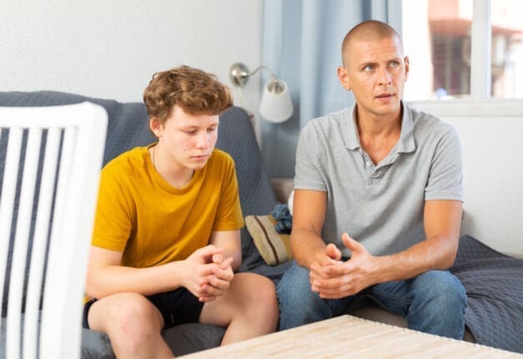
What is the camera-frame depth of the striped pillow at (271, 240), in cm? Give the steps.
Edges: (256, 215), (281, 264)
Real span parallel to the image plane ≈ 18.3 cm
Span in pixels = √((281 - 256)² + (264 - 215)²) = 55 px
Focal length ≈ 750 px
Depth = focal length × real span / span in pixels = 750 × 18.3 / 55 = 249.5 cm
